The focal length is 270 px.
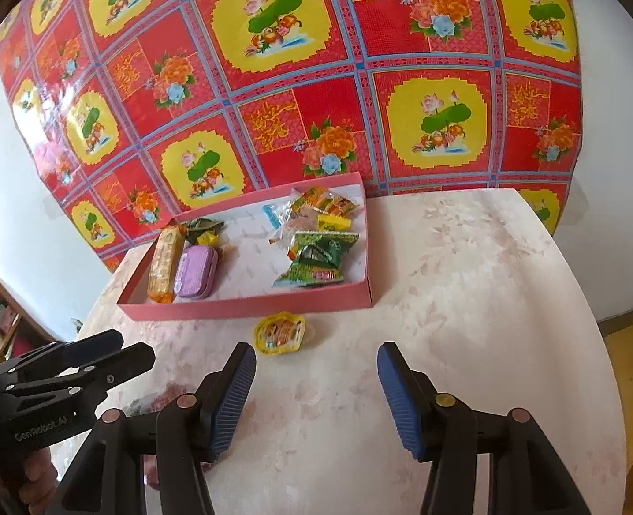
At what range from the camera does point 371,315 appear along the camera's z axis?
198mm

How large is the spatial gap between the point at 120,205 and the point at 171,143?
0.538 feet

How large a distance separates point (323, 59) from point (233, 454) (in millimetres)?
342

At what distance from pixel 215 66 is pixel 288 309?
0.26 metres

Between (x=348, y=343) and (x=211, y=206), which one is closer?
(x=348, y=343)

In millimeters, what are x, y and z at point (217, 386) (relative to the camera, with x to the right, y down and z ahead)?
(-34, 43, 80)

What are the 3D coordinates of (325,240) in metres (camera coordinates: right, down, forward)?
(0.008, -0.014, 0.220)

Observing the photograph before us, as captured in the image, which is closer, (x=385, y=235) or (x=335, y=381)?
(x=335, y=381)

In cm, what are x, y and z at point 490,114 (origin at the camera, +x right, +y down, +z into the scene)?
(18.8, -16.0, 22.1)

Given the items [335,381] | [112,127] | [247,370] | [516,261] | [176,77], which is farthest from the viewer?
[112,127]

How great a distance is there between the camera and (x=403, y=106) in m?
0.24

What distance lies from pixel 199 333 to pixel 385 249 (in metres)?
0.19

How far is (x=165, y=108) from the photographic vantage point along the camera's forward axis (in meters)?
0.26

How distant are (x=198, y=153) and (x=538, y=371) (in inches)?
15.75

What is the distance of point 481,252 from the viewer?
8.08 inches

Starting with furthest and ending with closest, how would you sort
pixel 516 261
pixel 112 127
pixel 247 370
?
pixel 112 127, pixel 516 261, pixel 247 370

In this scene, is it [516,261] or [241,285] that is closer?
[516,261]

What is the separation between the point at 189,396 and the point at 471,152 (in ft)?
1.10

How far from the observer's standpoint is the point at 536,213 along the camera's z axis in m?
0.29

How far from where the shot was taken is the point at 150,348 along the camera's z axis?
0.14 metres

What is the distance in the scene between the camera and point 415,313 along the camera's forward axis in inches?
7.42

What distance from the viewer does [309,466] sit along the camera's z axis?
0.418 feet

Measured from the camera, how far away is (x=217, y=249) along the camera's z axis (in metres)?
0.29
